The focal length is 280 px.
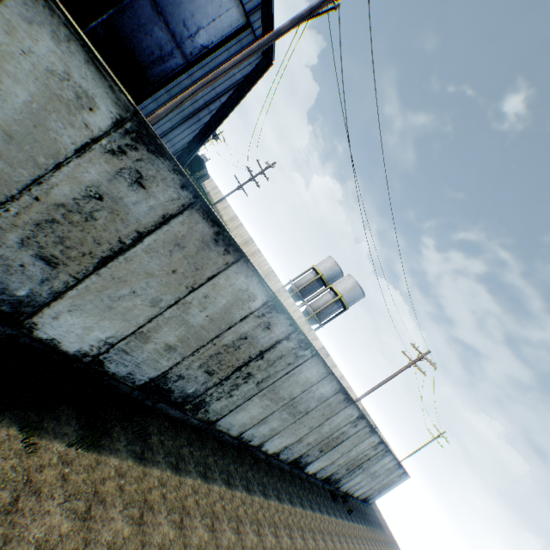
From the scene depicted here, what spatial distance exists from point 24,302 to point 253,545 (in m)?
7.18

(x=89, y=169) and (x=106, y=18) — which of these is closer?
(x=89, y=169)

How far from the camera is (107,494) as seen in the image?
13.9ft

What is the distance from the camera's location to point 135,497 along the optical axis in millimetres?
4613

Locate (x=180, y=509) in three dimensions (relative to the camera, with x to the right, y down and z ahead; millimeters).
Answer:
(-1818, 4484, 5266)

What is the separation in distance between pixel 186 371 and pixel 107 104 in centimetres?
478

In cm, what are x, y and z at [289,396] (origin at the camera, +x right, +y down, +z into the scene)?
(40, 342, 774)

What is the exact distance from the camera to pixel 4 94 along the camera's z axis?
2779mm

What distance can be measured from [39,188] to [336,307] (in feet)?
126

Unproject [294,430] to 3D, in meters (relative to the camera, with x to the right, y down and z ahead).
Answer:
(0.63, 5.05, 8.95)

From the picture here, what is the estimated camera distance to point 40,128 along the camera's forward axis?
301cm

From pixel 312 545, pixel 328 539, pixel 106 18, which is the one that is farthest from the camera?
pixel 106 18

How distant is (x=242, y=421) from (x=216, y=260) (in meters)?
5.20

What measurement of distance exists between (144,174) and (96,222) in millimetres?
921

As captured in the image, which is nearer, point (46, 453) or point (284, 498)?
point (46, 453)

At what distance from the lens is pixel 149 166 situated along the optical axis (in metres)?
3.56

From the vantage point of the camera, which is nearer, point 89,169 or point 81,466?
point 89,169

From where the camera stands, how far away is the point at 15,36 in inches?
103

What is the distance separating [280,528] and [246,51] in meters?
13.0

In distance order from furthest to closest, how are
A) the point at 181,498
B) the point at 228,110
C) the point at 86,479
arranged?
the point at 228,110 > the point at 181,498 > the point at 86,479

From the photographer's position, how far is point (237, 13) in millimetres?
16391

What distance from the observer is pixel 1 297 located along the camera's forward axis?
12.4ft

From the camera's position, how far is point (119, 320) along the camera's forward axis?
4.60m
